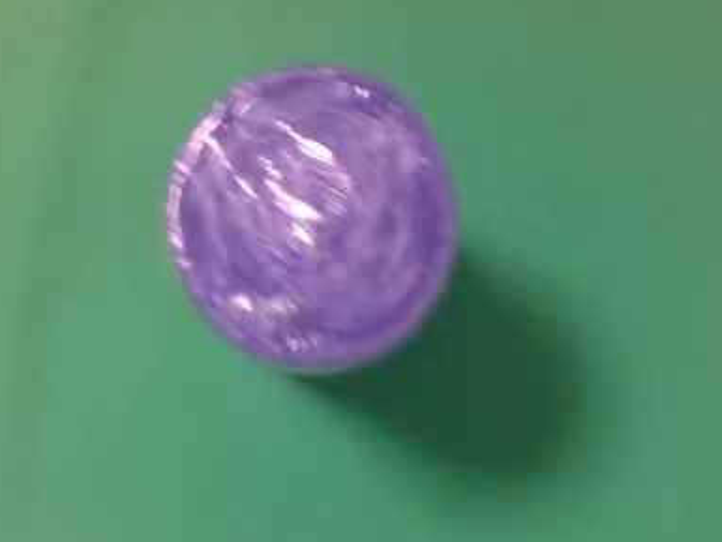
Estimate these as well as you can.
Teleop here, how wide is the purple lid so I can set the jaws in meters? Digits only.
0.062
